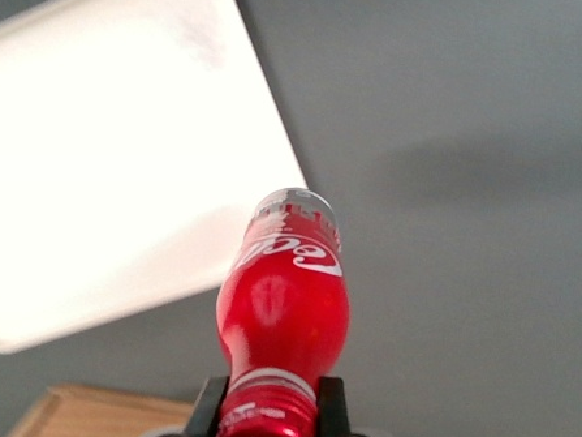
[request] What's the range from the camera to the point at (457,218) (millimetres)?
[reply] 446
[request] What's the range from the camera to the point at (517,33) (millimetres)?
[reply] 390
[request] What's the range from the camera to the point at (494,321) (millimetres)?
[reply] 481
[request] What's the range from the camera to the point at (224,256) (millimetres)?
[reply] 468
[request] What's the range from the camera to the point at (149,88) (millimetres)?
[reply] 418
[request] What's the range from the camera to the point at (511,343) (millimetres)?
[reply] 489
